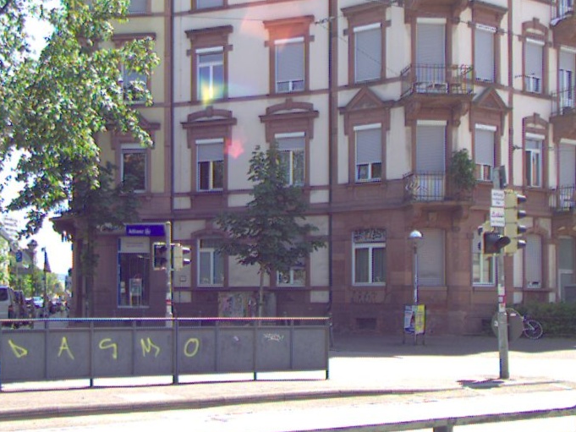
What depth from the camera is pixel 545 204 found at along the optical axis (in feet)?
113

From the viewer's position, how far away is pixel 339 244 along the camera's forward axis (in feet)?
105

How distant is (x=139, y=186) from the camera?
3434 cm

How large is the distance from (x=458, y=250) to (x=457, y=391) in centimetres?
1883

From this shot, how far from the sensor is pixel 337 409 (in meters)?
10.6

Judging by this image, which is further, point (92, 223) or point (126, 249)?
point (126, 249)

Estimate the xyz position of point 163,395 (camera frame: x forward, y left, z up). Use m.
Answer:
(10.66, 1.63, -2.25)

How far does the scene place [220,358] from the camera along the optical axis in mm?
13344

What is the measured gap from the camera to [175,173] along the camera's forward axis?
3424 cm

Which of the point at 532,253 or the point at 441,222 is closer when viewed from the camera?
the point at 441,222

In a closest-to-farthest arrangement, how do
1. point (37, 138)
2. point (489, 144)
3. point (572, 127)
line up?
point (37, 138)
point (489, 144)
point (572, 127)

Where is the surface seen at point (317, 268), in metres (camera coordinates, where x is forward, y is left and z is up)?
(32.40, -1.10, -1.96)

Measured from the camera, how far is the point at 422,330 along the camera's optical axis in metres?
29.6

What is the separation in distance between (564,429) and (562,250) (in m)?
27.5

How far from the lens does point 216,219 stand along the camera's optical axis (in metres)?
29.4

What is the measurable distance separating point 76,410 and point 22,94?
37.9ft

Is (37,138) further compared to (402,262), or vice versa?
(402,262)

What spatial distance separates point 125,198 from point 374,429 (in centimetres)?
2233

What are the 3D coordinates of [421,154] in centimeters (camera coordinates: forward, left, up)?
(3138, -479, 211)

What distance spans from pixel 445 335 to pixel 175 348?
17102 mm

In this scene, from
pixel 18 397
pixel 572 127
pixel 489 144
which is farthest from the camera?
pixel 572 127

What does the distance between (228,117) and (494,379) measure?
21.3 metres

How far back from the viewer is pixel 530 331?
3035 centimetres
